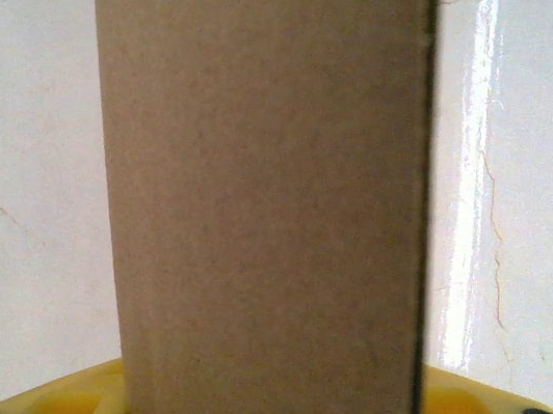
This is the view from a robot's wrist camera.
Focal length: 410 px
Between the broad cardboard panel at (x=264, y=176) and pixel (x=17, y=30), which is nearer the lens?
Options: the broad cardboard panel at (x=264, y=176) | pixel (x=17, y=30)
the broad cardboard panel at (x=264, y=176)
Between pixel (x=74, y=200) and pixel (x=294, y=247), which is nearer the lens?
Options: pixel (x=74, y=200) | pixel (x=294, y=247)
pixel (x=294, y=247)
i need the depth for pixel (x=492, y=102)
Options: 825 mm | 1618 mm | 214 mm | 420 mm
214 mm
